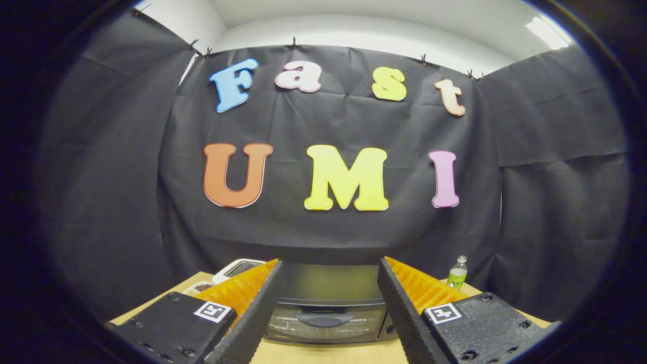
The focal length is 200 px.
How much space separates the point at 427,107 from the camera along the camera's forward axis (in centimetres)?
96.9

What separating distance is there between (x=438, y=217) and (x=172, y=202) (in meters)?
1.284

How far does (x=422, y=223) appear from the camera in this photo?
81.5cm

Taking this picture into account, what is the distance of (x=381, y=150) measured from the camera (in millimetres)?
908

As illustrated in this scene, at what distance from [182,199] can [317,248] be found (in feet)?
2.259

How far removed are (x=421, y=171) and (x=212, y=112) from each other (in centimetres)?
111.3

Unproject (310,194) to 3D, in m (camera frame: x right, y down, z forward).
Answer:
(-0.056, 0.057, 0.843)

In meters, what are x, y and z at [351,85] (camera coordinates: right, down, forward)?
(0.140, -0.597, 0.974)

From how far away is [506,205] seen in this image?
2.605 feet

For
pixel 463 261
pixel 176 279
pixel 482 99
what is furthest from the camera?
pixel 482 99

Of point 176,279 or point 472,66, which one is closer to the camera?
point 176,279

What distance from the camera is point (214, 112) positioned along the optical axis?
0.906 m

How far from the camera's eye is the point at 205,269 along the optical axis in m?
0.794

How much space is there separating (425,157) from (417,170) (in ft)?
0.307

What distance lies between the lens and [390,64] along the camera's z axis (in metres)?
1.030

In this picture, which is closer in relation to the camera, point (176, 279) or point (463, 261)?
point (463, 261)

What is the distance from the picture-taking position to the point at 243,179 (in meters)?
0.845

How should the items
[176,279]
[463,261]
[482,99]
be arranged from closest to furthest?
[463,261]
[176,279]
[482,99]

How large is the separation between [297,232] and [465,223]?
0.834m

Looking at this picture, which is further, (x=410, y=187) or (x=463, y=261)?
(x=410, y=187)

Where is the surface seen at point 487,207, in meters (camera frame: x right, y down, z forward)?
(0.907, 0.152, 0.850)

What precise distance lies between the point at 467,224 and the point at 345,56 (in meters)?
1.300

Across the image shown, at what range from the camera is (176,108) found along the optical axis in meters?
0.837
